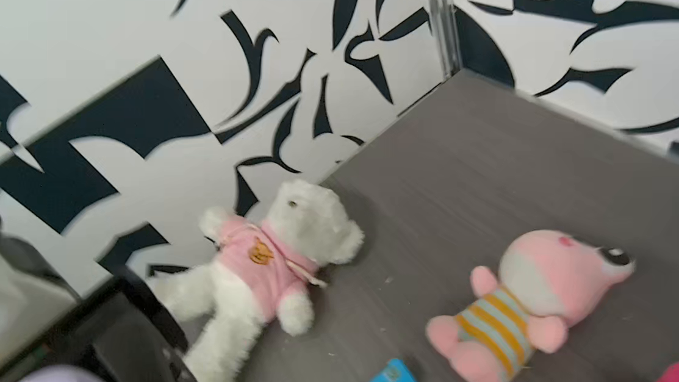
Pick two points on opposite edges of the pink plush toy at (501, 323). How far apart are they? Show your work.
True size ≈ 17.3 cm
Edges: (456, 371), (580, 243)
Size in pixels = √((580 − 456)² + (371 − 243)²) = 178 px
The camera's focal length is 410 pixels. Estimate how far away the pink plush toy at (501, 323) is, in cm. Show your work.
Depth = focal length × true size / size in pixels = 410 × 17.3 / 178 = 39.8 cm
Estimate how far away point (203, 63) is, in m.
0.609
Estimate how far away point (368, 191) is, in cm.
68.5
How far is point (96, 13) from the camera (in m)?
0.513
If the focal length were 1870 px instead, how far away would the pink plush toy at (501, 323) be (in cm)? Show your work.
Depth = focal length × true size / size in pixels = 1870 × 17.3 / 178 = 181.7 cm
